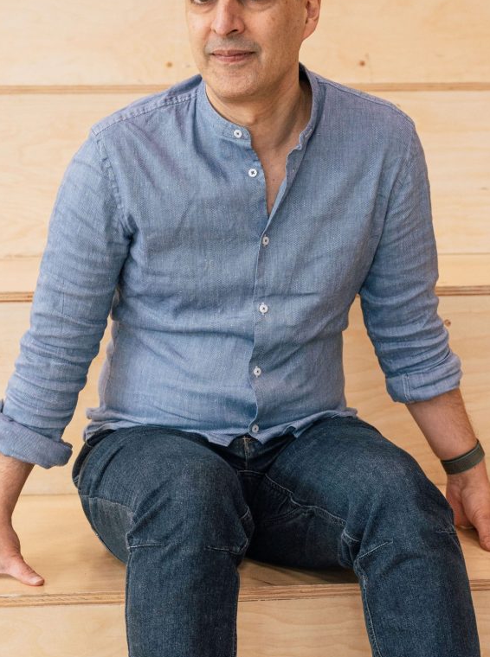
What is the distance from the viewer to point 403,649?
0.91 meters

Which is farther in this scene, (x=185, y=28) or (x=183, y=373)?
(x=185, y=28)

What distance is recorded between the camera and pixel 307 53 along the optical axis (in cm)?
168

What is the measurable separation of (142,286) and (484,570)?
1.41ft

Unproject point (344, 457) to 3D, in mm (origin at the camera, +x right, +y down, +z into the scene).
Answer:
(92, 119, 1025)

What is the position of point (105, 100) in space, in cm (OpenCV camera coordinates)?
(-20, -32, 158)

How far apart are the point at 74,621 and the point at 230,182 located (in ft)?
1.44

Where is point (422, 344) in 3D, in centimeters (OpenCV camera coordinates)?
(19, 2, 116)

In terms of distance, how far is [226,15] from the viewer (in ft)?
3.38

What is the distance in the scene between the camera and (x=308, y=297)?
1.11 metres

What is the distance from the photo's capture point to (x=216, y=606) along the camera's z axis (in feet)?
2.94

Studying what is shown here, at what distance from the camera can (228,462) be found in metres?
1.11

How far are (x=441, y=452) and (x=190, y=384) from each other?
28 cm

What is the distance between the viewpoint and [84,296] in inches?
41.9

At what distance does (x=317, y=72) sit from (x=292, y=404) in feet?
2.37

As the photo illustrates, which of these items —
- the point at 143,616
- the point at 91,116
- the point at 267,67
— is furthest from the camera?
the point at 91,116

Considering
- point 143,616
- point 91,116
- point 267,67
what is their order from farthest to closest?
point 91,116 > point 267,67 > point 143,616

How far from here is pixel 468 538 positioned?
1.16 m

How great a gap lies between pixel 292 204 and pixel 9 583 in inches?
17.8

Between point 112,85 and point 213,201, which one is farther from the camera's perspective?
point 112,85

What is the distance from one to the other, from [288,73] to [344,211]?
0.15m

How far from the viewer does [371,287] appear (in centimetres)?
118

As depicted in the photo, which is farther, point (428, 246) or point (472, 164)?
point (472, 164)
